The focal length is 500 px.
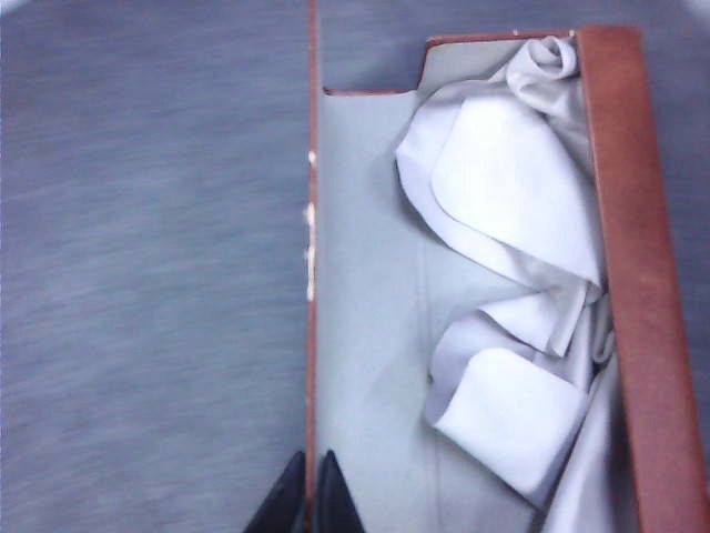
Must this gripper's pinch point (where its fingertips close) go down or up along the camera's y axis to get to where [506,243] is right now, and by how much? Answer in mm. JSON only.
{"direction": "up", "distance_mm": 44}

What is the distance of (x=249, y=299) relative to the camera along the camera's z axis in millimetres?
166

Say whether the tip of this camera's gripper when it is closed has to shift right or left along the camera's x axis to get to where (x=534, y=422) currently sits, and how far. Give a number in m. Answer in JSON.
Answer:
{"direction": "right", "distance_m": 0.057}

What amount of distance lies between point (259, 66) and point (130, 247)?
0.08m

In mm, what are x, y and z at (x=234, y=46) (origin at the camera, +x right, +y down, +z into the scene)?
(-47, -82, 190)

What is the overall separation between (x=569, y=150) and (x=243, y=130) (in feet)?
0.36

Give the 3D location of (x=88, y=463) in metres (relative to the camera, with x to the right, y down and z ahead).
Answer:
(-0.086, 0.063, 0.160)

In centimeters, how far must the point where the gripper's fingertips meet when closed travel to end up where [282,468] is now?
6.6

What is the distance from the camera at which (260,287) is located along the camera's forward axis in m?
0.17

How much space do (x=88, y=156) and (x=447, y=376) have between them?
151mm

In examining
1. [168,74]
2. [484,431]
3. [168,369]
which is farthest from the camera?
[168,74]

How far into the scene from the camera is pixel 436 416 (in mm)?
149

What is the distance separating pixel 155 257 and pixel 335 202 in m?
0.07

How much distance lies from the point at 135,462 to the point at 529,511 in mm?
121

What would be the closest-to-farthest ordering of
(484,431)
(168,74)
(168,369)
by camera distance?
(484,431) < (168,369) < (168,74)

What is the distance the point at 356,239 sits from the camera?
16.7 cm

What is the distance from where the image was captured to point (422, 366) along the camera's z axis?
157 millimetres

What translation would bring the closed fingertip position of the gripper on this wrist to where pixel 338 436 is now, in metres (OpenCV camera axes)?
(0.002, 0.015, 0.058)

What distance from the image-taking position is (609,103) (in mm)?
144

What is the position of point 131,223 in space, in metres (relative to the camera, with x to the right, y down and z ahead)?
(-0.081, -0.014, 0.178)

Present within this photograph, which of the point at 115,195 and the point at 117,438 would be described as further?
the point at 115,195

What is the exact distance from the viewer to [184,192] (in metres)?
0.18

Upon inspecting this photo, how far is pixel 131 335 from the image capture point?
168 mm

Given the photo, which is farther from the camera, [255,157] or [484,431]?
[255,157]

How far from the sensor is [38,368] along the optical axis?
0.17 meters

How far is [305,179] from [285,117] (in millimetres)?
25

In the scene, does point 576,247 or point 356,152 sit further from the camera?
point 356,152
